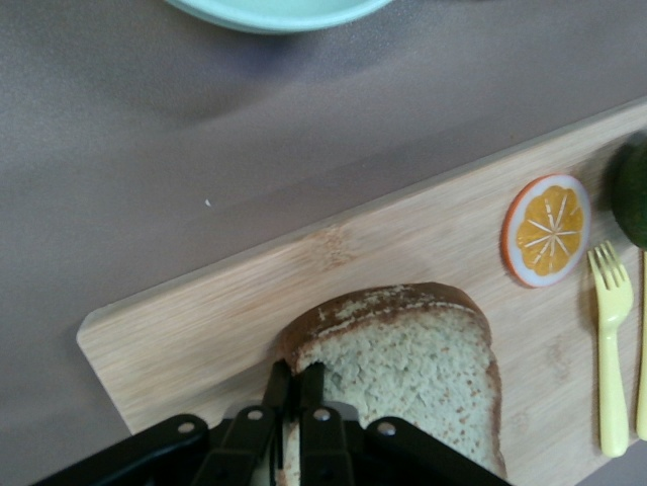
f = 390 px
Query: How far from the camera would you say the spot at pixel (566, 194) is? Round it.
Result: 19 centimetres.
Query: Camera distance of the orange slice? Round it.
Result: 19 centimetres.
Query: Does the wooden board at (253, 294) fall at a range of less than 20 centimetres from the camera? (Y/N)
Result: Y.
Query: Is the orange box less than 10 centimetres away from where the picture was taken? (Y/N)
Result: Not found.
